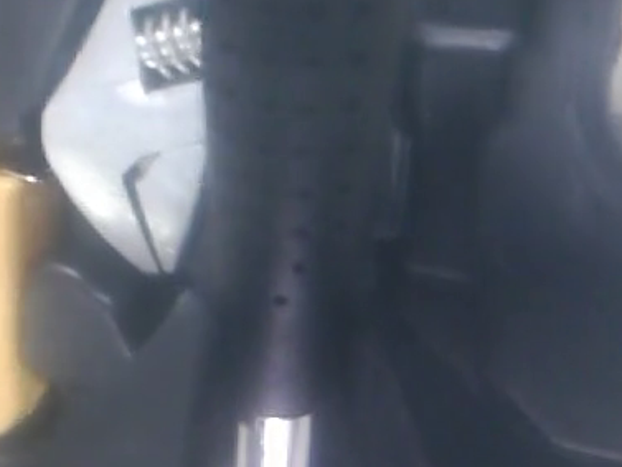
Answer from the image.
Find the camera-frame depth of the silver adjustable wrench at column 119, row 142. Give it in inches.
5.8 inches
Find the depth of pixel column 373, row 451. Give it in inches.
3.1 inches
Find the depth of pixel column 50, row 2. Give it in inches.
5.6 inches
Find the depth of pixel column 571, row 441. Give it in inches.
5.4 inches
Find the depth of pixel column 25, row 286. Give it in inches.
6.4 inches
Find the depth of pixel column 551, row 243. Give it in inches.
5.1 inches
